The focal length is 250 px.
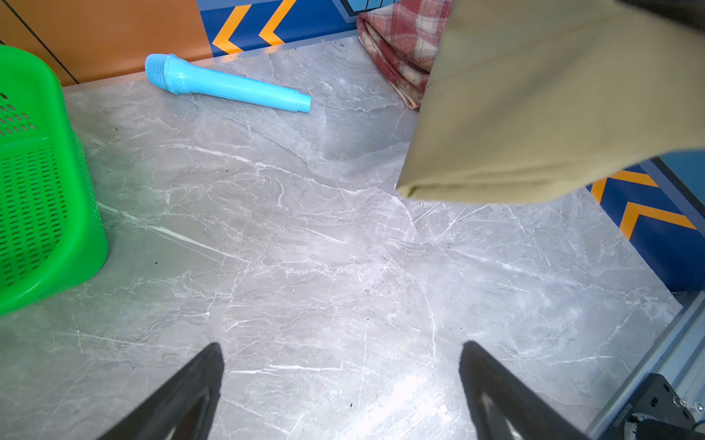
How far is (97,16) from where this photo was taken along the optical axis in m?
0.33

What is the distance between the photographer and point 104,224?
0.989 ft

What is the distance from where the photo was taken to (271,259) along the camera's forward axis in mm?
323

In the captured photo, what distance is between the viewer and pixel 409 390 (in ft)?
0.98

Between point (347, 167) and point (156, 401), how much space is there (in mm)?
353

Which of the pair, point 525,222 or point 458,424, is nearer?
point 458,424

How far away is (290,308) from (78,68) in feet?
1.50

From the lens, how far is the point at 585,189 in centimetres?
47.8

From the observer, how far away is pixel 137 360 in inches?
10.33

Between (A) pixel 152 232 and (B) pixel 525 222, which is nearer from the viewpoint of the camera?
(A) pixel 152 232

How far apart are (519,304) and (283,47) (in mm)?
571

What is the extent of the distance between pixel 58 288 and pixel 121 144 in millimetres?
188

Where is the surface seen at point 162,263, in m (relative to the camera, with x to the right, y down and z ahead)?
(-0.219, 0.054, 0.299)

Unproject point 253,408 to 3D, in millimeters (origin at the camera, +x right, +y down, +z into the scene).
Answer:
(-97, 195, 266)

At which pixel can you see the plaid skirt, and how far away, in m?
(404, 37), 0.432 m

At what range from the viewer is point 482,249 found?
1.272ft

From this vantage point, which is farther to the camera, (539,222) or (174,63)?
(539,222)

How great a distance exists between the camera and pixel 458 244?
38.2 cm
